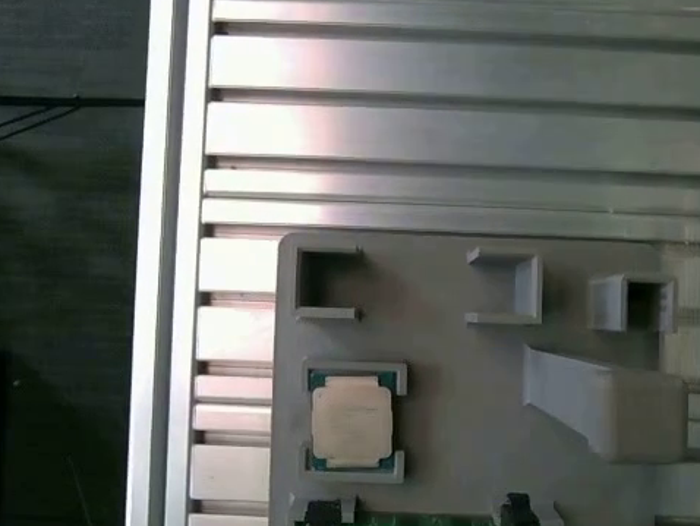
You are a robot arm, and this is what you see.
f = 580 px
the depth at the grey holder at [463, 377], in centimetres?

Around 32.2 centimetres.

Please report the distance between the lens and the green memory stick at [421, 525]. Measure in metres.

Around 0.303 metres.

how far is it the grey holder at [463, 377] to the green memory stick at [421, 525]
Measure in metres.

Around 0.083 metres.

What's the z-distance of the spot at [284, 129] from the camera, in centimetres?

Around 34.7 centimetres.

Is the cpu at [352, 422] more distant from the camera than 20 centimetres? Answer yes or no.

Yes.

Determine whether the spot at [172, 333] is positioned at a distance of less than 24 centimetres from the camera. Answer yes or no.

No.

